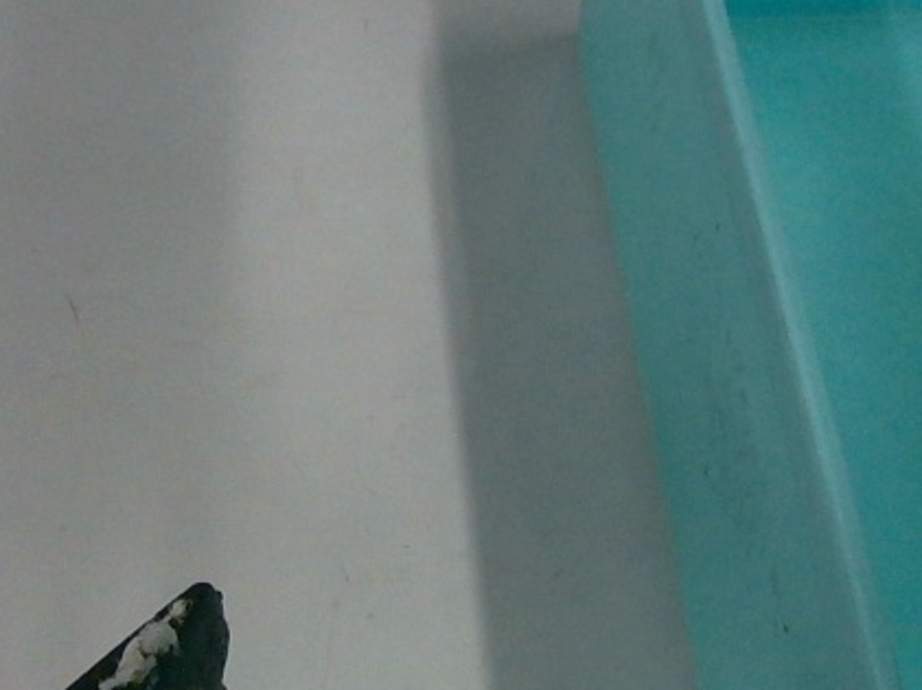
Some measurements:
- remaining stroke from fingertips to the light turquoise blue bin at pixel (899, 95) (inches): 8
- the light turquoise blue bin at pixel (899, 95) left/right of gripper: right
